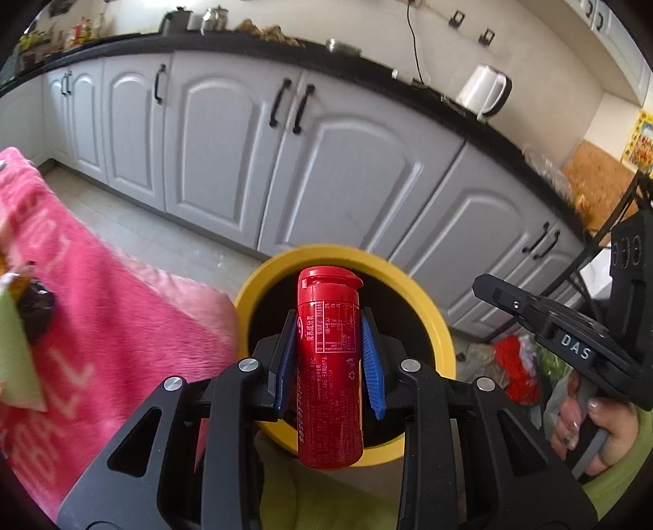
Give me the depth of the surface at (329, 247).
Answer:
0.339 m.
Is the surface at (327, 115) less than 0.2 m from the camera? (Y/N)
Answer:
N.
I want the one farther from the camera, the surface at (431, 111) or the surface at (484, 438).
Answer:
The surface at (431, 111).
In terms of depth, which comes first from the camera: the surface at (345, 206) or the surface at (466, 153)?
Answer:
The surface at (466, 153).
